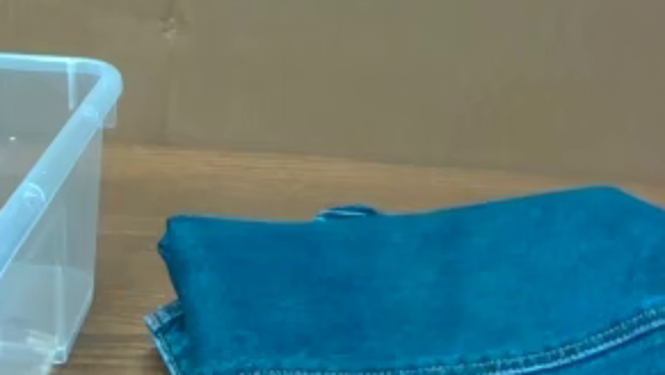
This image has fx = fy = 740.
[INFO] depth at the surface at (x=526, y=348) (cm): 34.6
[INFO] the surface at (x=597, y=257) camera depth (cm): 40.5
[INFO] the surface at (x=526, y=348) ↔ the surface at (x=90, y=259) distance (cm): 22.3
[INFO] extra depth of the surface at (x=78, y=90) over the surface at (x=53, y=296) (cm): 5.6
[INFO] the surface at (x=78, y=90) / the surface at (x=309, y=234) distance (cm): 14.4
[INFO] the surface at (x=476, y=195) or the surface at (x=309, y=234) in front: surface at (x=309, y=234)
